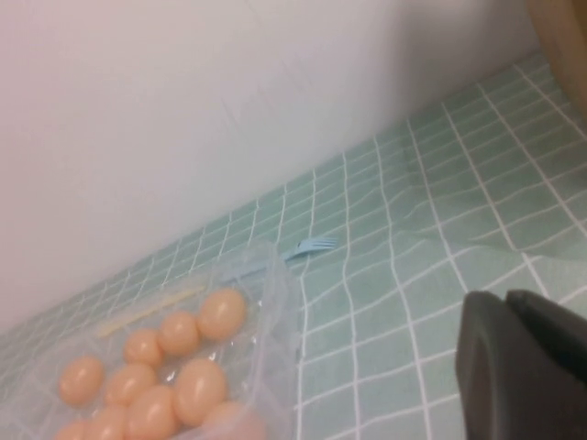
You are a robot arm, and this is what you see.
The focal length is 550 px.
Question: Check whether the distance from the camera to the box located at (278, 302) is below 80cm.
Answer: yes

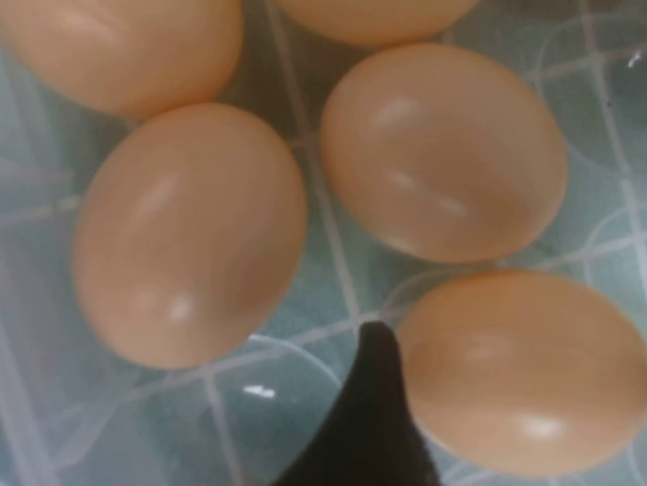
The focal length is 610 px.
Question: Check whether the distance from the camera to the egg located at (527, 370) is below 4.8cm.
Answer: no

